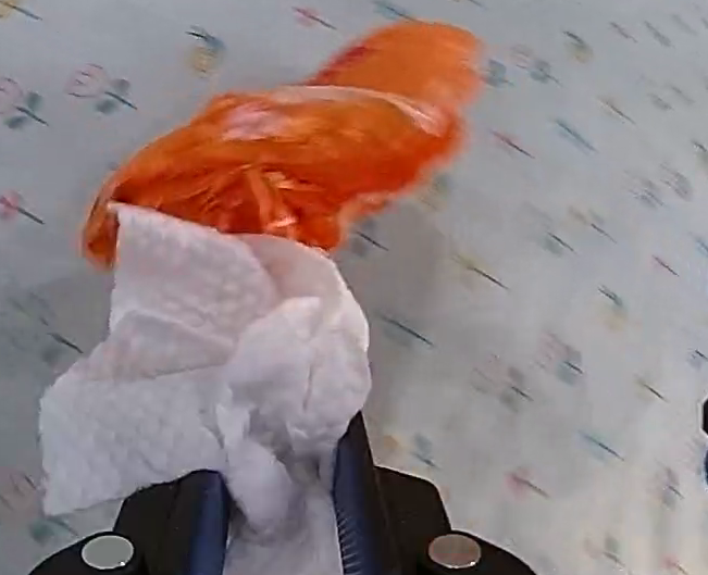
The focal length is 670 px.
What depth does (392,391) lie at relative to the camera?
0.220m

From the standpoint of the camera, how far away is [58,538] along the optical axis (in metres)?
0.163

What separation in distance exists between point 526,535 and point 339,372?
149mm

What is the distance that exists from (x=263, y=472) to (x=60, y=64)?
0.164m

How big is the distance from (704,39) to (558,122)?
194 mm

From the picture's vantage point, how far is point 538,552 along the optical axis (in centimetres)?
22.6

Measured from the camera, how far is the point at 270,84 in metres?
0.233

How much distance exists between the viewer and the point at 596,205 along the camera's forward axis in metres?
0.287

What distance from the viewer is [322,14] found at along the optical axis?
0.830ft

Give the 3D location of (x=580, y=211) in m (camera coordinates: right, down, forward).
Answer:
(0.100, -0.032, 0.281)

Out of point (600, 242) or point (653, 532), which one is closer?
point (653, 532)

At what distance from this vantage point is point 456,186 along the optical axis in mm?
255

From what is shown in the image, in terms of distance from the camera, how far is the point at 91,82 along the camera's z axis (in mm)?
205

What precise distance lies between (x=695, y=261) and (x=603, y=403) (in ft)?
0.347

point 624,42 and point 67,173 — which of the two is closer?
point 67,173

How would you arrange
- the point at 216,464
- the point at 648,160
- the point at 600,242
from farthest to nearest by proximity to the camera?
the point at 648,160 → the point at 600,242 → the point at 216,464

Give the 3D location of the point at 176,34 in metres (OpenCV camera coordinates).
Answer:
(-0.063, -0.091, 0.223)

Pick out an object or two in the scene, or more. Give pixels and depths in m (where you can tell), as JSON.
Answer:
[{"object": "crumpled white paper towel", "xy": [212, 370], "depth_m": 0.107}, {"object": "crumpled orange plastic bag", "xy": [309, 152]}]
